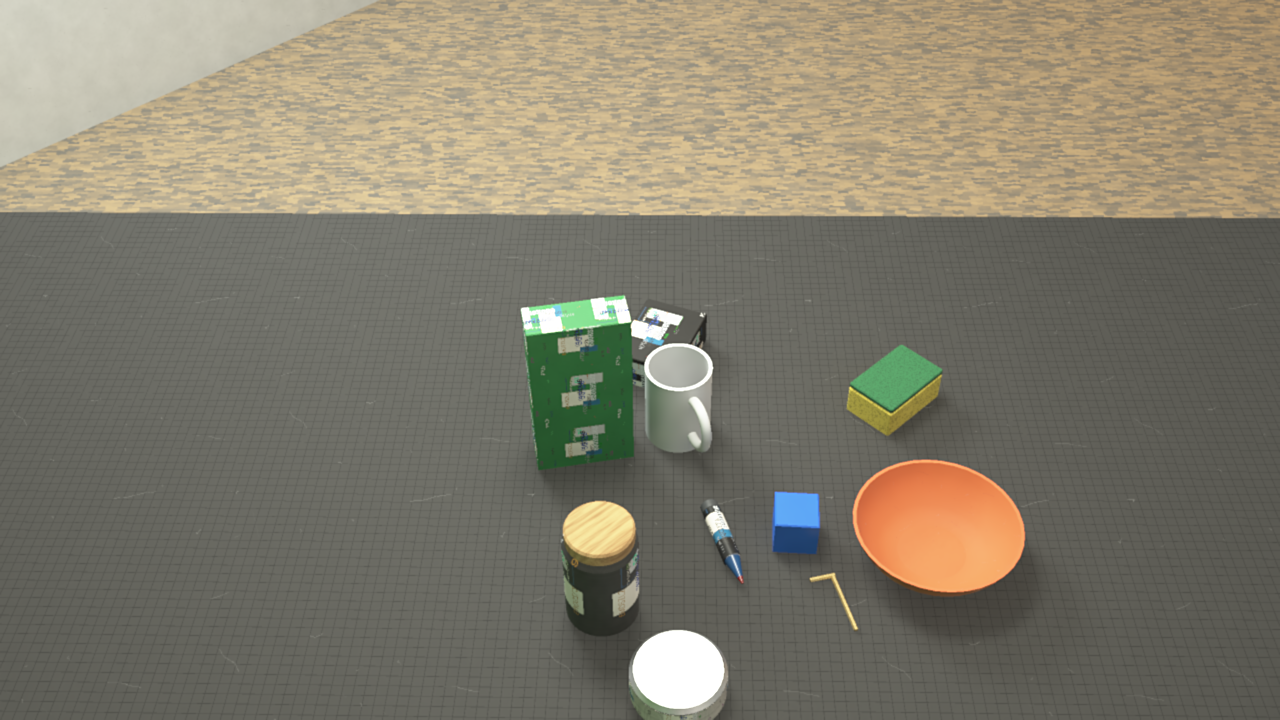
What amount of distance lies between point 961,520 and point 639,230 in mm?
563

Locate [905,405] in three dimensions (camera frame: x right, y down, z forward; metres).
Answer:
(0.274, 0.047, 1.359)

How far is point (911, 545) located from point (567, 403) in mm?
357

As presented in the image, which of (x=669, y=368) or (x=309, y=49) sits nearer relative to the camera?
(x=669, y=368)

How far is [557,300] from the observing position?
60.25 inches

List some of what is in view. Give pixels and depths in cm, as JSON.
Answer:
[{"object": "hex key", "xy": [840, 595], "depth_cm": 122.0}, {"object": "cube", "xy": [796, 523], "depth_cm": 123.4}]

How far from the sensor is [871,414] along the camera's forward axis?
1369 mm

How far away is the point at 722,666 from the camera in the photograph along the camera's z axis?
1130 mm

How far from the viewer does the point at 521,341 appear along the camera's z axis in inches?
58.28

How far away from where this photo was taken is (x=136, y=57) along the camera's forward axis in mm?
3356

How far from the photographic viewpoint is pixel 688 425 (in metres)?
1.331

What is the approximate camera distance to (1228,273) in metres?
1.554

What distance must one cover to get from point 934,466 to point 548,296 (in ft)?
1.641

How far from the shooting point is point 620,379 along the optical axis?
1272 mm

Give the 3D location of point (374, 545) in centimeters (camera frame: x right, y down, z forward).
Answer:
(-25.6, 17.9, 127.2)

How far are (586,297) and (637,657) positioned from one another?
519 millimetres

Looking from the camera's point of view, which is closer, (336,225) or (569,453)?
(569,453)

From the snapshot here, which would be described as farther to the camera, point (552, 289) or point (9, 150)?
point (9, 150)
